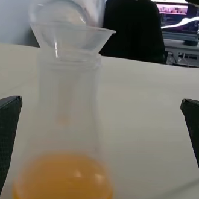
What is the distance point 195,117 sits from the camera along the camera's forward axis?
9.4cm

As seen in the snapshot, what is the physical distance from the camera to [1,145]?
0.076 meters

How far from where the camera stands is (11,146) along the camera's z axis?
0.288ft

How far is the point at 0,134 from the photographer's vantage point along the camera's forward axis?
75 millimetres

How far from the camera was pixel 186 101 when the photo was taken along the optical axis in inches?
4.04
